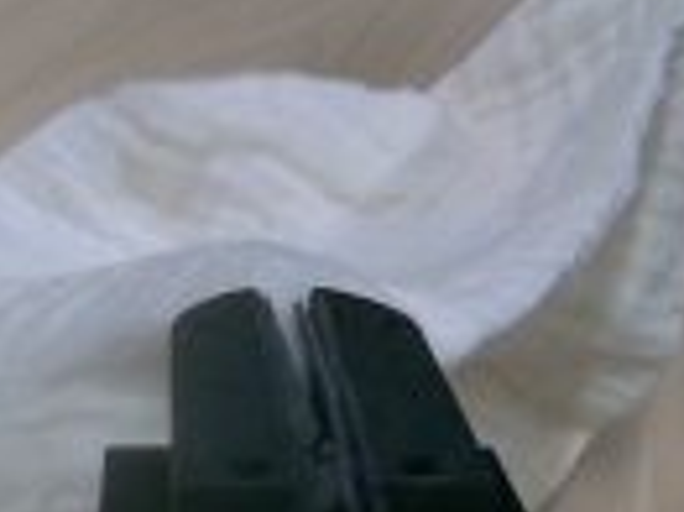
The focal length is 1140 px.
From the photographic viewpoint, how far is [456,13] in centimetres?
47.8

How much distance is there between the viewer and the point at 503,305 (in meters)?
0.187

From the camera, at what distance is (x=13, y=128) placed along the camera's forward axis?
0.321 metres

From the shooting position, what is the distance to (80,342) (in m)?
0.138

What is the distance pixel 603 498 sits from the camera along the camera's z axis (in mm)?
290

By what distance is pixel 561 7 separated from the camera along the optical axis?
243 mm

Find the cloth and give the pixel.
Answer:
[248, 258]
